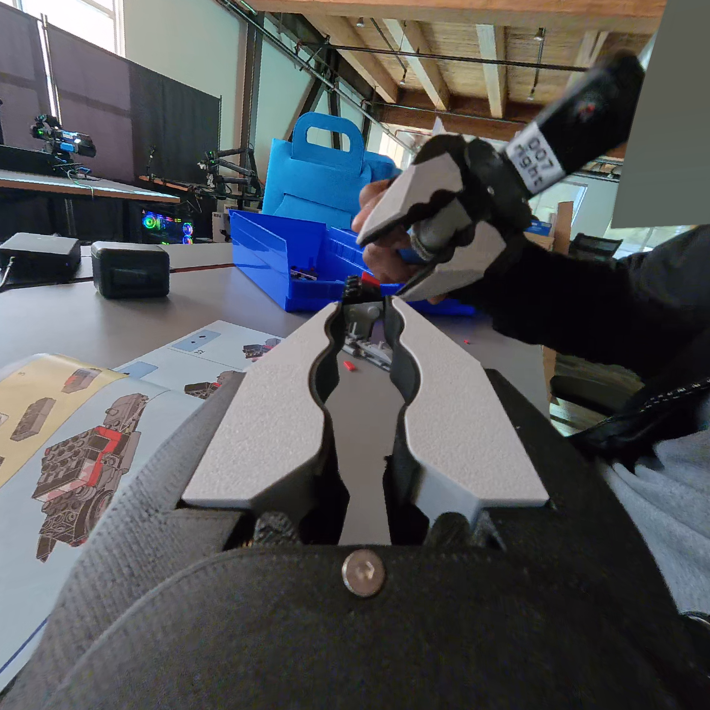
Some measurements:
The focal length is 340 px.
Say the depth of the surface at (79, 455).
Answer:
Approximately 18.3 cm.
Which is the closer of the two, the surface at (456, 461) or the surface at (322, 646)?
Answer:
The surface at (322, 646).
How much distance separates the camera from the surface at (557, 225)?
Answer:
Approximately 177.2 cm.
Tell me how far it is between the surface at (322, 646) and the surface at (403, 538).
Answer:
Approximately 17.5 cm.
